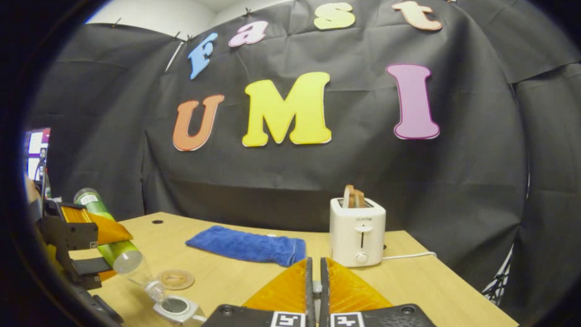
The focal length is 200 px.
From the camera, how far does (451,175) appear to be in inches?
19.95

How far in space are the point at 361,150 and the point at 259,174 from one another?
37.9 centimetres

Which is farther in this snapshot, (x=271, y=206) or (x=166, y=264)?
(x=271, y=206)

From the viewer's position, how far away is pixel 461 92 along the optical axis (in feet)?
1.550

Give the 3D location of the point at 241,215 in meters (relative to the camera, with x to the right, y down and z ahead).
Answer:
(-0.204, 0.232, 0.797)

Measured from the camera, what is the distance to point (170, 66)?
1.044m

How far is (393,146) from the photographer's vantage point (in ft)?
1.907

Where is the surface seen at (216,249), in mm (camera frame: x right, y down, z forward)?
(-230, 284, 535)

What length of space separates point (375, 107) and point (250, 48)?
67.2cm

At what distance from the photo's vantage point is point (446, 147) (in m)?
0.508

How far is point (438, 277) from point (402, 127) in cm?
48.8

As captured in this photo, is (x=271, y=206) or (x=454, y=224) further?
(x=271, y=206)

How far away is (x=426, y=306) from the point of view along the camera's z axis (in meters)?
0.204

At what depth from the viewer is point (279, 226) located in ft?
2.466

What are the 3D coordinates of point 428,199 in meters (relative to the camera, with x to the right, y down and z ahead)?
(0.452, 0.123, 0.554)

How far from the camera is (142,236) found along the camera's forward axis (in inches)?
22.19

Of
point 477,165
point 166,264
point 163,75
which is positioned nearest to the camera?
point 166,264

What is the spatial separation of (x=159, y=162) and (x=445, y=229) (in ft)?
4.402

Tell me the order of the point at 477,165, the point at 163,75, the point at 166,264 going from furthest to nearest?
the point at 163,75
the point at 477,165
the point at 166,264

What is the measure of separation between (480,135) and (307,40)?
0.782 metres

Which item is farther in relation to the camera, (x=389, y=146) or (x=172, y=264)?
(x=389, y=146)

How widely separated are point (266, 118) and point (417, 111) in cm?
53.5

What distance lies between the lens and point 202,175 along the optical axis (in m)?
0.853
